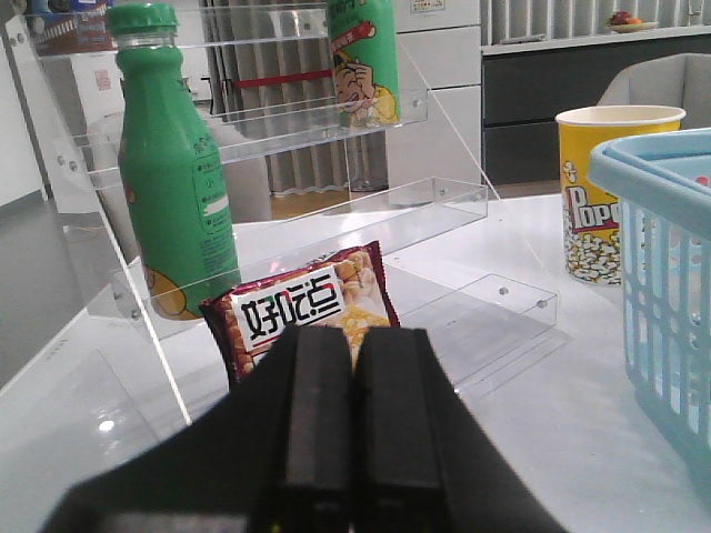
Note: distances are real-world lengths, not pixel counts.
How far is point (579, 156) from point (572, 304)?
0.499 feet

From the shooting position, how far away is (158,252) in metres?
0.37

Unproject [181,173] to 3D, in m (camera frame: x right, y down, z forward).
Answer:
(-0.112, -0.044, 0.350)

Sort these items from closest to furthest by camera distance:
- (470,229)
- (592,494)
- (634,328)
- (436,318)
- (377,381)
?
(377,381)
(592,494)
(634,328)
(436,318)
(470,229)

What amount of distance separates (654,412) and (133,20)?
16.70 inches

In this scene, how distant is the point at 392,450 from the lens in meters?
0.07

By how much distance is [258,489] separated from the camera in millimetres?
64

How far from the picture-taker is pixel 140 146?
0.35 m

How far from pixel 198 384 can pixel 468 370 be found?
239mm

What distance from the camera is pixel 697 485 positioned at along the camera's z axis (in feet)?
1.08

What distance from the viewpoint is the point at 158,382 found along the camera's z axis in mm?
500

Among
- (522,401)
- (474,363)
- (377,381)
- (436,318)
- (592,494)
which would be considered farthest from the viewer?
(436,318)

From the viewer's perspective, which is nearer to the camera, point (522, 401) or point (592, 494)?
point (592, 494)

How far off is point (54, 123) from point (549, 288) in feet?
1.64

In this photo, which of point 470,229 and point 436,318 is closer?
point 436,318

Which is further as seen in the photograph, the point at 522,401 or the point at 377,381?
the point at 522,401

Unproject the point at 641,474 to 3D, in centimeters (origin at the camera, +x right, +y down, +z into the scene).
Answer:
(17.8, 14.5, 34.3)

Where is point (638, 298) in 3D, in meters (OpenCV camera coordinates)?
(0.192, 0.038, 0.375)

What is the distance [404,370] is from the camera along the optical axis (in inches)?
3.77

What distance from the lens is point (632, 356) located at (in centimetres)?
40.4

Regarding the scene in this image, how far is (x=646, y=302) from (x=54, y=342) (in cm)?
56.8

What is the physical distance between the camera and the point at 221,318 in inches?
13.62

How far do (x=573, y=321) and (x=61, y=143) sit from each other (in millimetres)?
472
